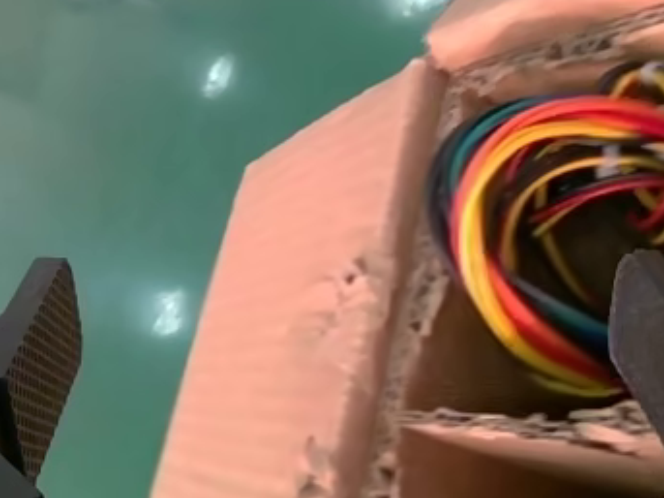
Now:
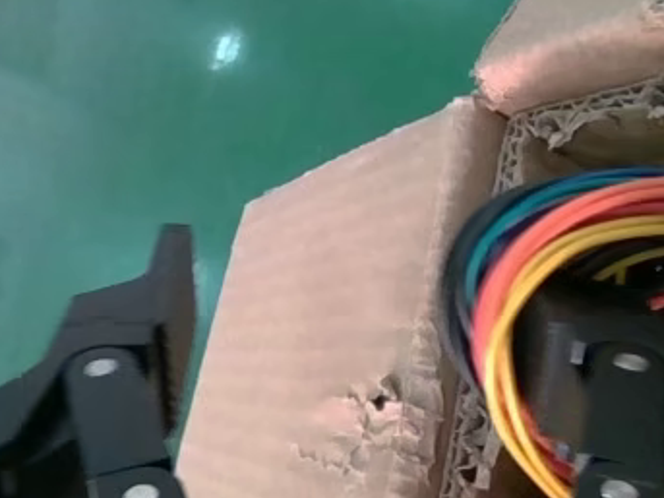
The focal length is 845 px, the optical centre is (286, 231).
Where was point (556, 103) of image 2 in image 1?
[484, 62]
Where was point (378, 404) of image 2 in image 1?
[349, 280]
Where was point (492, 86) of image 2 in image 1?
[438, 49]
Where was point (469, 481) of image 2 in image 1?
[415, 330]
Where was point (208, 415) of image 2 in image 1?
[216, 328]
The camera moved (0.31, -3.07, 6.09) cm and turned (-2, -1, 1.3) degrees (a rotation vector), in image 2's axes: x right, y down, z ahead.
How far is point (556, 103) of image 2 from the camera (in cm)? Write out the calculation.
Match in image 1: (484, 62)
Lens distortion: small
Corrected for the turn = (484, 62) rotated by (2, 1, -1.3) degrees = (497, 26)
Parallax in y = 26 − 103 = -77 px
Pixels from centre = 26 − 231 = -205 px
Depth = (focal length × move down − pixels from centre × move ahead) / parallax = (845 × (-3.07) − (-205) × 6.09) / (-77) = (-2594.15 − (-1248.45)) / (-77) = -1345.7 / (-77) = 17.5 cm
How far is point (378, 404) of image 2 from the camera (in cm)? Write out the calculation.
Match in image 1: (349, 280)
Lens distortion: small
Corrected for the turn = (349, 280) rotated by (2, 1, -1.3) degrees = (365, 249)
Parallax in y = 249 − 404 = -155 px
Pixels from centre = 249 − 231 = 18 px
Depth = (focal length × move down − pixels from centre × move ahead) / parallax = (845 × (-3.07) − 18 × 6.09) / (-155) = (-2594.15 − 109.62) / (-155) = -2703.77 / (-155) = 17.4 cm
